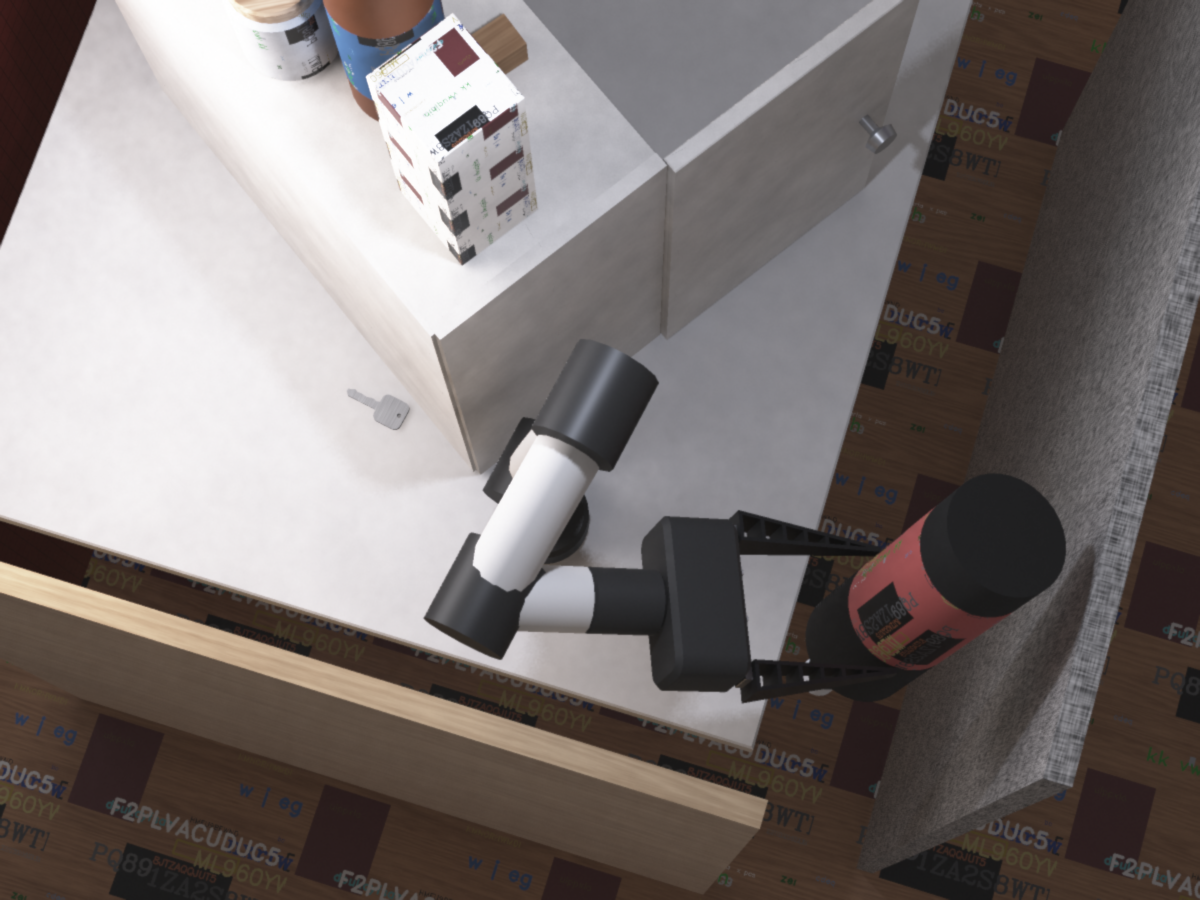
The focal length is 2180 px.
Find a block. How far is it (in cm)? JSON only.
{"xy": [502, 43], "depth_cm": 154.6}
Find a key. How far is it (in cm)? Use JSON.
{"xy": [384, 408], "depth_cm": 194.6}
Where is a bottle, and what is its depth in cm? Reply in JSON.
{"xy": [940, 584], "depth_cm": 145.0}
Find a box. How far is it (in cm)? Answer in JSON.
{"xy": [456, 138], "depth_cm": 134.3}
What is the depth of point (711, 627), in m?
1.49
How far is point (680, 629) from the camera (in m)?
1.48
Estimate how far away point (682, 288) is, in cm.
184.3
